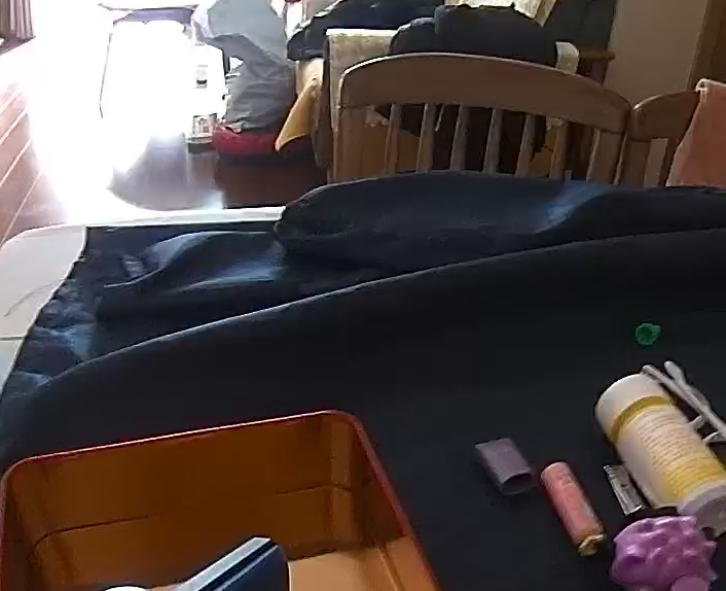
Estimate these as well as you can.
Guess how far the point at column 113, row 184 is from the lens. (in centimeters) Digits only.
262.9

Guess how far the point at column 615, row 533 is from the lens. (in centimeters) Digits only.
39.6

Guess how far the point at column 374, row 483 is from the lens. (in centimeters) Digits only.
35.5

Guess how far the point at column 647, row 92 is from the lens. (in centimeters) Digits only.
224.9

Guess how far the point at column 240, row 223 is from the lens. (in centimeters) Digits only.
66.8

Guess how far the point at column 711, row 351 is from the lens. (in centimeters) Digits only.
54.9

